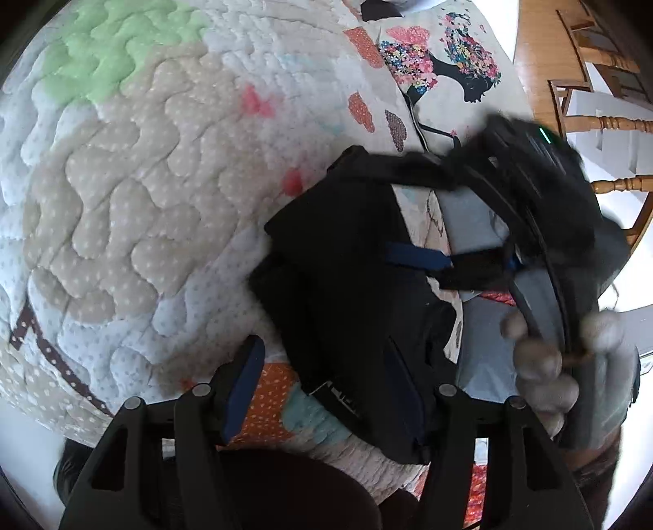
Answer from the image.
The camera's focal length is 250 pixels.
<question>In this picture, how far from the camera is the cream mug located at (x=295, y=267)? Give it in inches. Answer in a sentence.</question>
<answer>I'd need a view that shows the cream mug, and this one doesn't.</answer>
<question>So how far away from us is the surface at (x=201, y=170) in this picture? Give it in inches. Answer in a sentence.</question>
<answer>I'd estimate 3.5 in.</answer>
